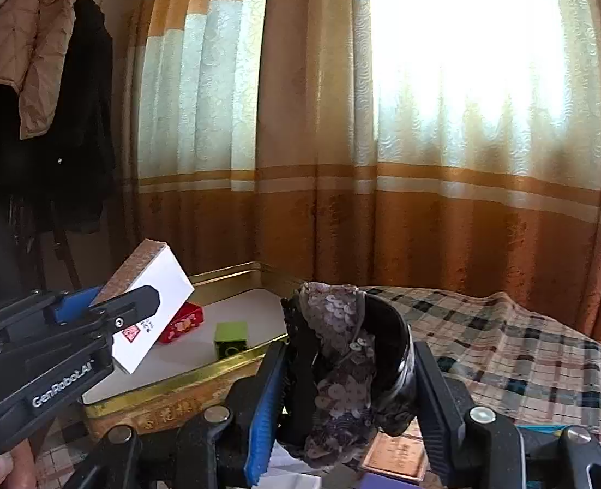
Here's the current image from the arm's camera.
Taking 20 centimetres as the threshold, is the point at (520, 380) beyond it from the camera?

yes

